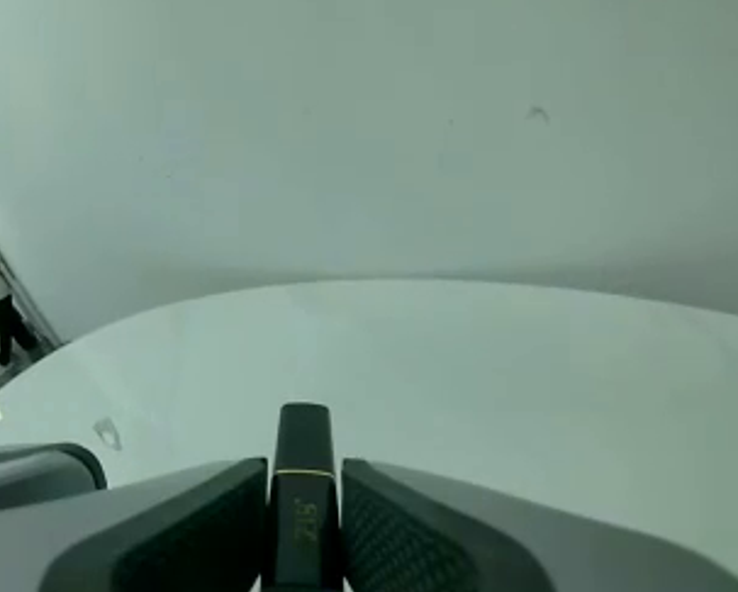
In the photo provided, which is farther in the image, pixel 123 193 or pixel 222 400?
pixel 123 193

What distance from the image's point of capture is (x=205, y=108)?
0.34 m

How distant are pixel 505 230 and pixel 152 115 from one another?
0.43 m

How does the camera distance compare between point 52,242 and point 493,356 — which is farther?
point 52,242

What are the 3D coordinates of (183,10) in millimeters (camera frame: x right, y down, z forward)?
(-174, -285, 280)

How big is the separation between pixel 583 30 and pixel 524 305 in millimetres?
192

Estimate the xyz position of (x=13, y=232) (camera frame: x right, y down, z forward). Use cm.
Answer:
(-172.8, -30.7, 130.6)

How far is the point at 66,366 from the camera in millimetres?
462

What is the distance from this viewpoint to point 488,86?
231 mm

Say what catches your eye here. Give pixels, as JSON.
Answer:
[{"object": "tube", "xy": [305, 454]}]

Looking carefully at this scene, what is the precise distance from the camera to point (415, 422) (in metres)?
0.24

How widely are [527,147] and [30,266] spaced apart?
7.222ft

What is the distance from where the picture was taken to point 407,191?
308mm

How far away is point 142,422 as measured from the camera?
30.1cm

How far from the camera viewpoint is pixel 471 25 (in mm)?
210

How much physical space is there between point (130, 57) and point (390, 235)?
38.6cm

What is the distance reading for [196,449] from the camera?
10.21 inches

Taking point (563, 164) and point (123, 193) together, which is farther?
point (123, 193)
